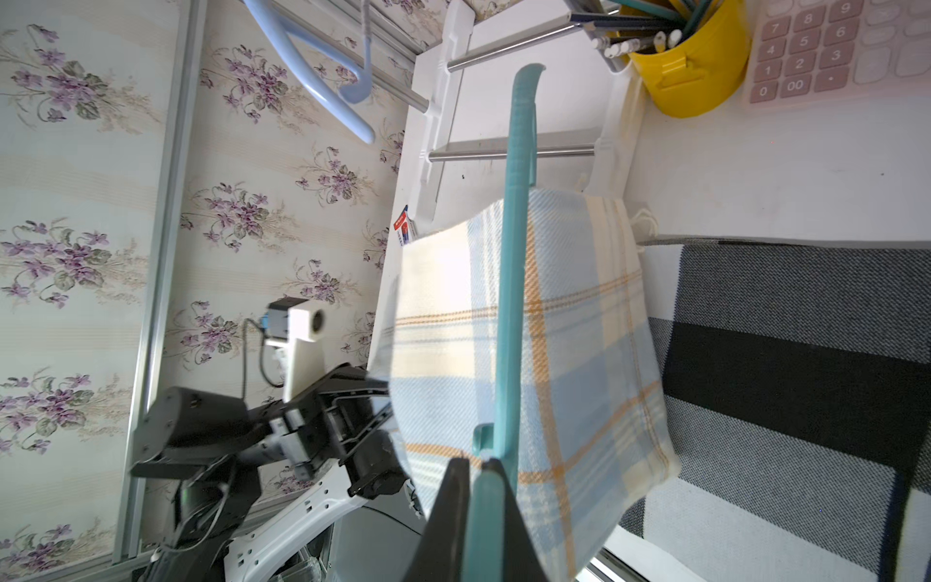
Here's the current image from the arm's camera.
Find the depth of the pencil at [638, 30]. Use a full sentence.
As far as I can tell, the pencil at [638, 30] is 0.299 meters from the camera.
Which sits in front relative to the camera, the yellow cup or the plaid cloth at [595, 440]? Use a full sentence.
Between the yellow cup and the plaid cloth at [595, 440], the one closer to the camera is the plaid cloth.
